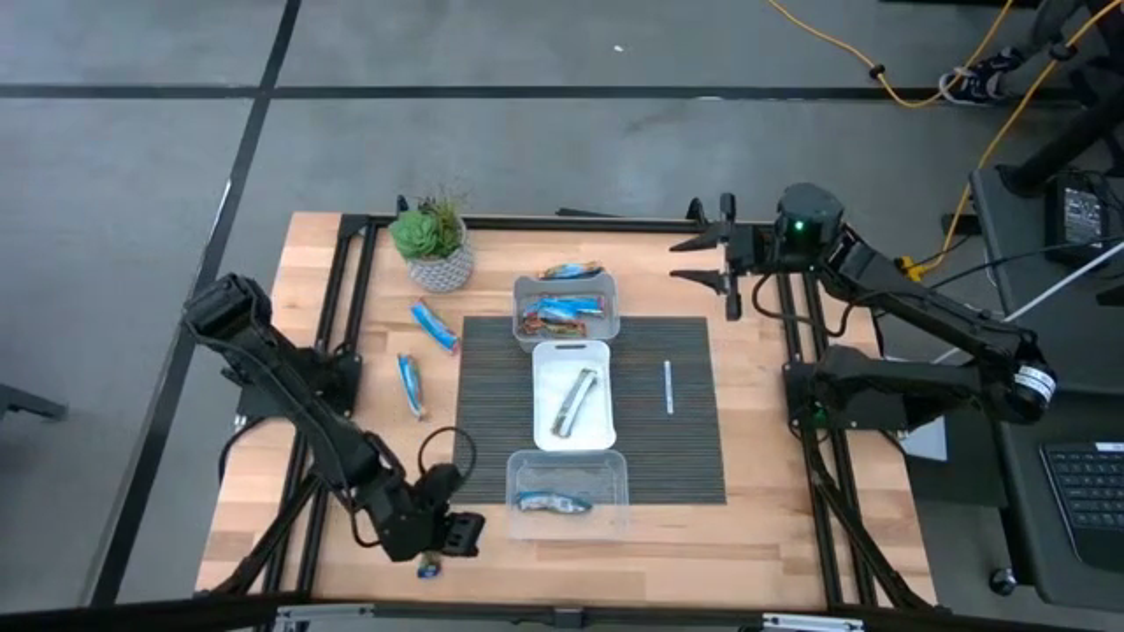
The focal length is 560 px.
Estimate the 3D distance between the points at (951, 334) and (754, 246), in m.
0.261
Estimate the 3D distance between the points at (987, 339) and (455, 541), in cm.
70.2
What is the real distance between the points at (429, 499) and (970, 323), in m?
0.732
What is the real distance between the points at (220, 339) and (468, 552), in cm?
41.4
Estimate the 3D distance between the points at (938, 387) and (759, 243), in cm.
32.6
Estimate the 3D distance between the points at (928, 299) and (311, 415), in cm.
77.7
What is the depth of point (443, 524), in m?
0.769
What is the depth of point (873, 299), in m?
0.731
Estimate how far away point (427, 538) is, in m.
0.757
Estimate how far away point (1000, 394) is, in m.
0.681
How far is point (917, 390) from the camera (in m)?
0.813
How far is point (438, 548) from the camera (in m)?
0.817
